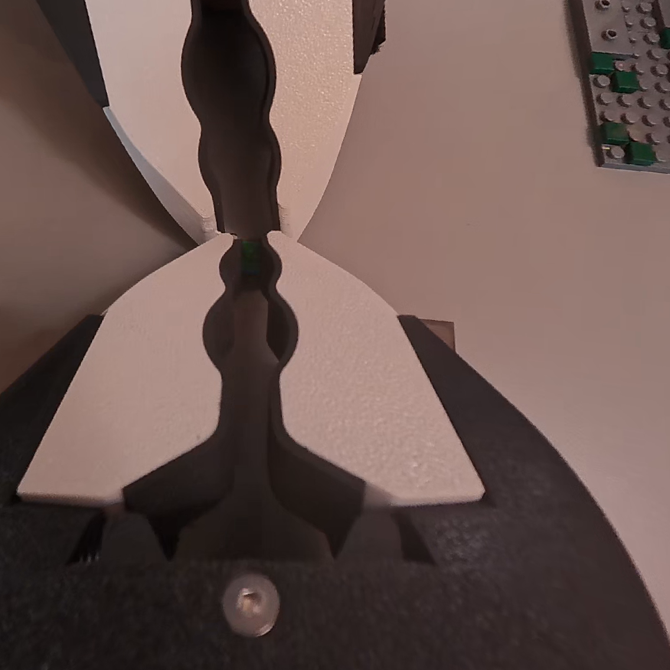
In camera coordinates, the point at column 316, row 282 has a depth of 10.5 cm.
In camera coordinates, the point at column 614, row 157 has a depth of 18.7 cm.
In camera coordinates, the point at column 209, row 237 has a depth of 13.9 cm.
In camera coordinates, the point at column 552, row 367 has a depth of 17.0 cm.
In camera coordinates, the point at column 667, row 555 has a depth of 16.6 cm.
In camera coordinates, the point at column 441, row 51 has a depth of 18.9 cm.
